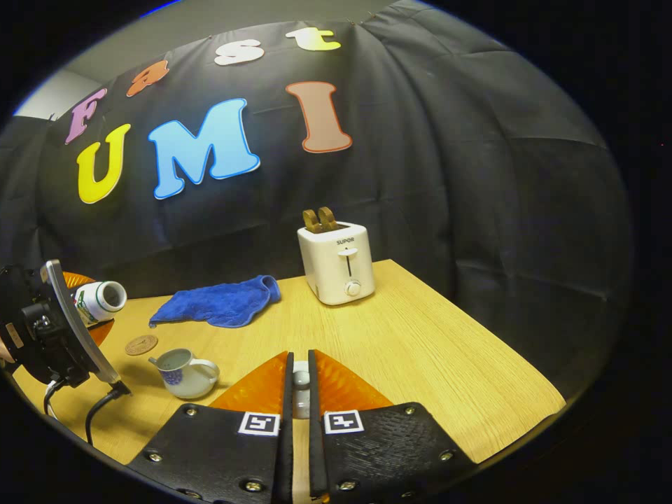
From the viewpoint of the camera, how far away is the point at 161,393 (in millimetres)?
185

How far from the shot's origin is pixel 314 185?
649mm

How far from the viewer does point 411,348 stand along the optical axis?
10.72 inches

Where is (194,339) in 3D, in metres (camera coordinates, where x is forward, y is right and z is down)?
(0.355, -0.277, 0.203)

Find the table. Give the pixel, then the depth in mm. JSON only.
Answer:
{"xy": [439, 377], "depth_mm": 205}

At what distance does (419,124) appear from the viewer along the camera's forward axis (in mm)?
552

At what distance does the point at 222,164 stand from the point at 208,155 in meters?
0.061

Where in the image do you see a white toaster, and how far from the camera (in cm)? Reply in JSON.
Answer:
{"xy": [336, 269], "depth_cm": 42.8}

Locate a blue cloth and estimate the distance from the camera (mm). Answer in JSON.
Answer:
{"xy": [220, 305], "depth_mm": 470}

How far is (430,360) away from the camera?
240 mm

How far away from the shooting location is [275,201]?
2.064ft

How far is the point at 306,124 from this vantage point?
59.7 centimetres

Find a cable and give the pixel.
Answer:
(93, 414)

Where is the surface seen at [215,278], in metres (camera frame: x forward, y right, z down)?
(0.640, -0.382, 0.098)

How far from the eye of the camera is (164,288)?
0.602 metres

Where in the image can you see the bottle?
[100, 299]

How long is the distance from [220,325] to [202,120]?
69.9 centimetres

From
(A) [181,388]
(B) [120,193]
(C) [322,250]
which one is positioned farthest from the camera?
(B) [120,193]

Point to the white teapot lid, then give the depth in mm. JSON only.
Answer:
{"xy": [299, 383], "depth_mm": 100}

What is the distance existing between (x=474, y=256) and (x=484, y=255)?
3.2 centimetres

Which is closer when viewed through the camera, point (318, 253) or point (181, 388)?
point (181, 388)

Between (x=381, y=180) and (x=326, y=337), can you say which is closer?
(x=326, y=337)

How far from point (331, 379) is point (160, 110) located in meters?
0.949
